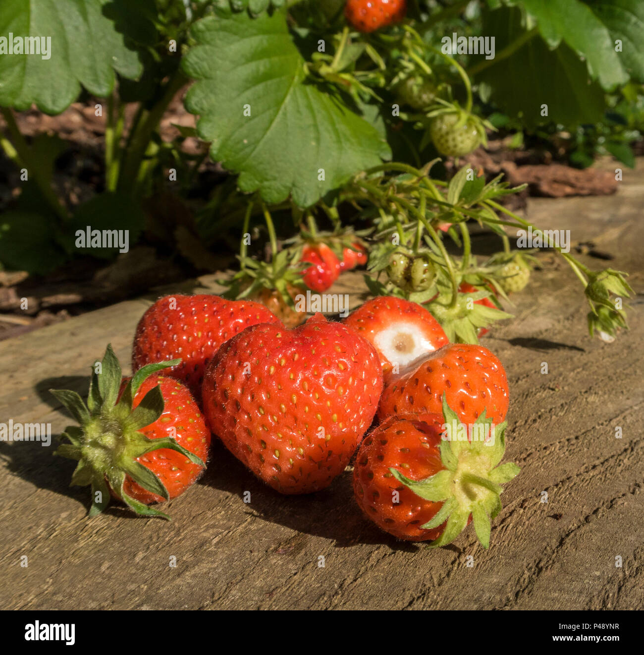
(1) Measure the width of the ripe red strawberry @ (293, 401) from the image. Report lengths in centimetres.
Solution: 3.5
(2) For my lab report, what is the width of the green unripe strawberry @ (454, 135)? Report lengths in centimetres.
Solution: 1.5
